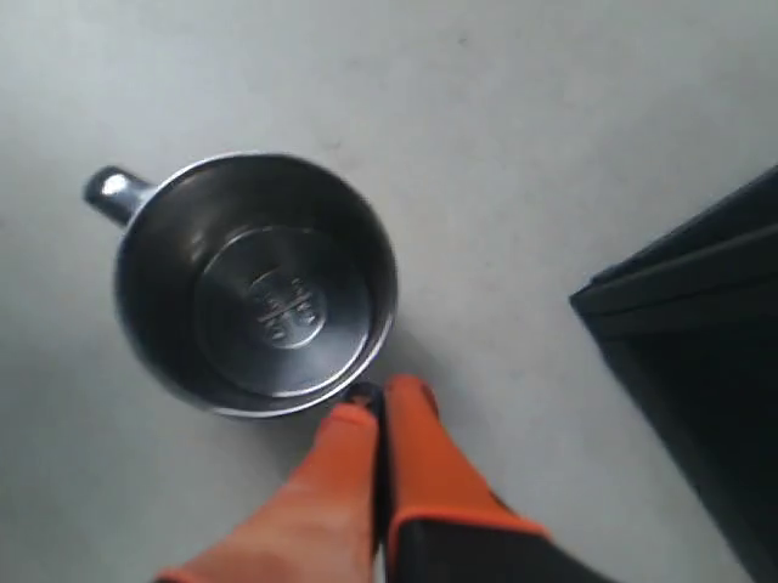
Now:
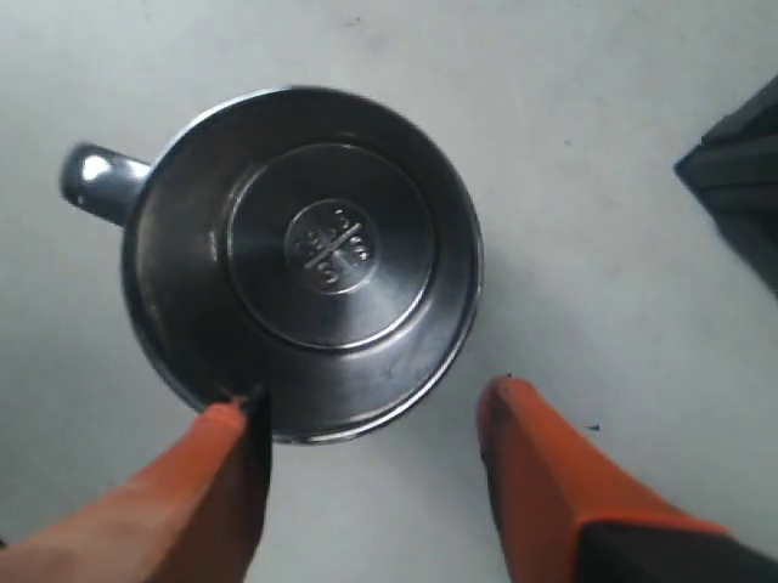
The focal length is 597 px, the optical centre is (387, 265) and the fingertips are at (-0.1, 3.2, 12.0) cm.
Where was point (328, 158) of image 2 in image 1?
[295, 238]
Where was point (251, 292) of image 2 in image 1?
[204, 332]
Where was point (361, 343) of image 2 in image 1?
[297, 393]
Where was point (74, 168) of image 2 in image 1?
[97, 184]
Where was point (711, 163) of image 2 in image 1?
[594, 294]
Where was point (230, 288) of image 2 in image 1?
[187, 324]
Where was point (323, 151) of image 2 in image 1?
[293, 230]
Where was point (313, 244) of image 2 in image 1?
[268, 303]
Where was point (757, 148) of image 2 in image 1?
[623, 279]
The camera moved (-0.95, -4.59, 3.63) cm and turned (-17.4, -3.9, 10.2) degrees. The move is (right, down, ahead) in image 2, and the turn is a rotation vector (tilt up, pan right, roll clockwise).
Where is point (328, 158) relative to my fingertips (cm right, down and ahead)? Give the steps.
In image 1: (295, 238)
Lens distortion: small
Corrected for the turn = (295, 238) rotated by (17.4, 3.9, -10.2) degrees = (312, 64)
Shift in y = 64 − 158 = -94 px
Pixels from centre = 64 − 265 = -201 px
Depth = (focal length × move down − pixels from centre × move ahead) / shift = (597 × (-4.59) − (-201) × 3.63) / (-94) = (-2740.23 − (-729.63)) / (-94) = -2010.6 / (-94) = 21.4 cm
Right of the camera = (x − centre x) × depth / focal length = (328 − 387) × 21.4 / 597 = -2.1 cm
Down from the camera = (y − centre y) × depth / focal length = (158 − 265) × 21.4 / 597 = -3.8 cm
From the fingertips = (right, down, depth) − fingertips = (-2.1, -3.8, 21.4) − (-0.1, 3.2, 12.0) = (-2.0, -7.0, 9.4) cm
Would closing now pinch that exact spot? no
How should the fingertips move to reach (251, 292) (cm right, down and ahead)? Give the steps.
In image 1: (204, 332)
Lens distortion: small
Corrected for the turn = (204, 332) rotated by (17.4, 3.9, -10.2) degrees = (245, 178)
Shift in y = 178 − 292 = -114 px
Pixels from centre = 178 − 265 = -87 px
Depth = (focal length × move down − pixels from centre × move ahead) / shift = (597 × (-4.59) − (-87) × 3.63) / (-114) = (-2740.23 − (-315.81)) / (-114) = -2424.42 / (-114) = 21.3 cm
Right of the camera = (x − centre x) × depth / focal length = (251 − 387) × 21.3 / 597 = -4.9 cm
Down from the camera = (y − centre y) × depth / focal length = (292 − 265) × 21.3 / 597 = 1.0 cm
From the fingertips = (right, down, depth) − fingertips = (-4.9, 1.0, 21.3) − (-0.1, 3.2, 12.0) = (-4.8, -2.2, 9.3) cm
Would closing now pinch that exact spot? no
